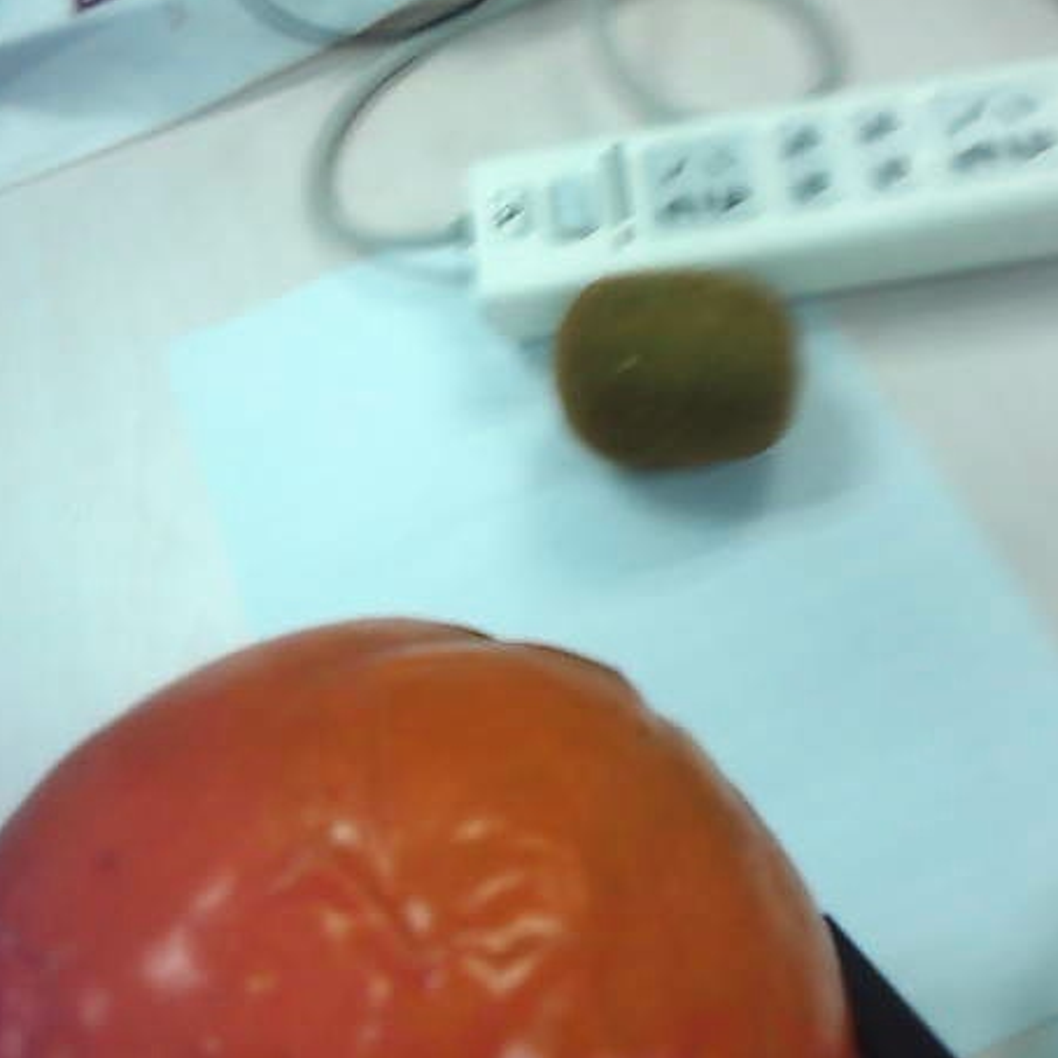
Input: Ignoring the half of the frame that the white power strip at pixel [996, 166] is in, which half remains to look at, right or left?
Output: Left
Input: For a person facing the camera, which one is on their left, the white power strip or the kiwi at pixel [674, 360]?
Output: The white power strip
